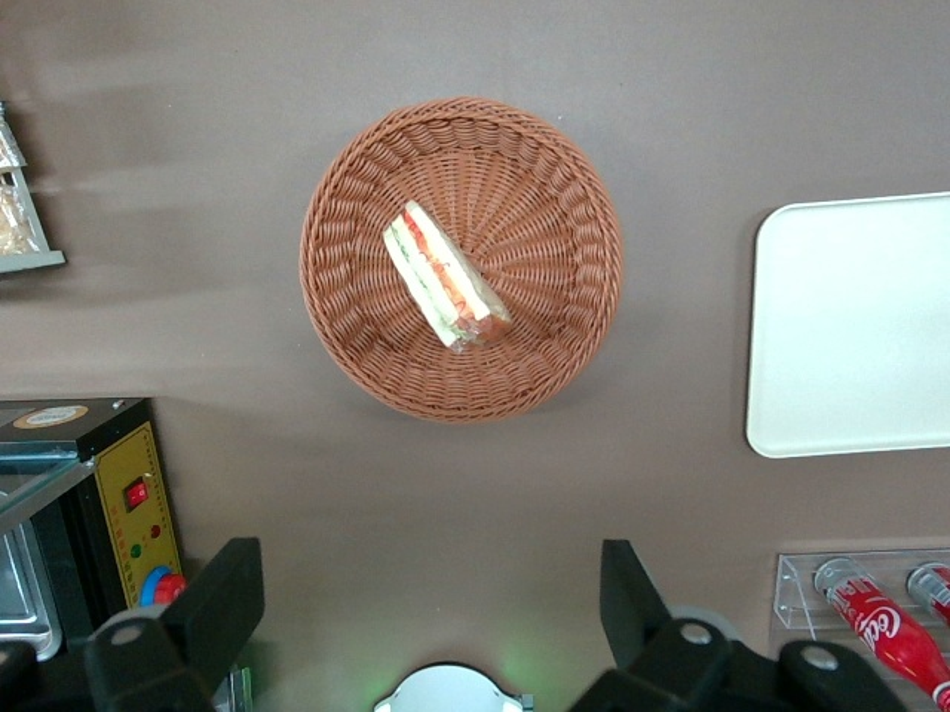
The depth of the basket is 0.552 m.
Measured across, the basket comes to 0.291 m.
